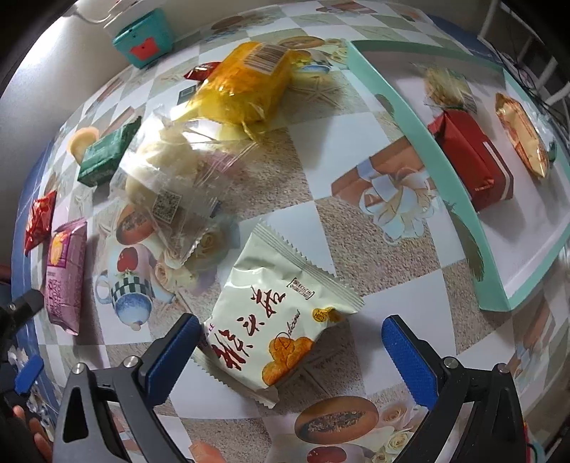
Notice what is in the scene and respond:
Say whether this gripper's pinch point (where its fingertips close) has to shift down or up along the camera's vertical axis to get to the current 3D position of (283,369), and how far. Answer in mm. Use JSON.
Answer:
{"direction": "down", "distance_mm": 19}

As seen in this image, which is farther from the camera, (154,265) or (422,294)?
(154,265)

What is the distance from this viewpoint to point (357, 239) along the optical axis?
12.0 centimetres

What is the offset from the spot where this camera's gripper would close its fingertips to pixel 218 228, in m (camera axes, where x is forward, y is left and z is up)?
(0.000, 0.044, 0.050)

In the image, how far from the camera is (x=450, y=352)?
0.101 m

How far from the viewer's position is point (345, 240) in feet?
0.396

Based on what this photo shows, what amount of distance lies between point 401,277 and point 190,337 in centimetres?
11.8

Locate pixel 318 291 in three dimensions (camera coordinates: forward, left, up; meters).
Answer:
(0.102, -0.014, -0.019)

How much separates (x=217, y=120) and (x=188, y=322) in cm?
12.6

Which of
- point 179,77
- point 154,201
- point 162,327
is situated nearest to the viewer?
point 154,201

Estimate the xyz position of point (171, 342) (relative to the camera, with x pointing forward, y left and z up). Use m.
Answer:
(0.078, 0.050, -0.039)

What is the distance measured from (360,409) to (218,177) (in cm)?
16.5

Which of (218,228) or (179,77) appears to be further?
(179,77)

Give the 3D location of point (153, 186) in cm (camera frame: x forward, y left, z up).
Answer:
(10.0, 7.5, 3.6)

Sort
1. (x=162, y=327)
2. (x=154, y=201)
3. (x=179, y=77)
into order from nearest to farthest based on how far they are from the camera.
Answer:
1. (x=154, y=201)
2. (x=162, y=327)
3. (x=179, y=77)

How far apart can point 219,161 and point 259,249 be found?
0.228 ft

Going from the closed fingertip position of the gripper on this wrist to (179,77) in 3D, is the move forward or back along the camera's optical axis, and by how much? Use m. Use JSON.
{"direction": "forward", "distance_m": 0.038}

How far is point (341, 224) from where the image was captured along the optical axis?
0.122m

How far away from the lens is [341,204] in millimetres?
124

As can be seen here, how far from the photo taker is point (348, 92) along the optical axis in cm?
13.8

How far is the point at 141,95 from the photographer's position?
0.172 metres

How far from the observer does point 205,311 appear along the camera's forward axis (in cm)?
12.3

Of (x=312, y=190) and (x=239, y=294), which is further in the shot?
(x=312, y=190)

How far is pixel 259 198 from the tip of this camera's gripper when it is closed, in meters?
0.071

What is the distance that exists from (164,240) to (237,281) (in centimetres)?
5.6

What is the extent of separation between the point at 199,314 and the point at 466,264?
17.5 cm

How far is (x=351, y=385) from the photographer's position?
107 mm
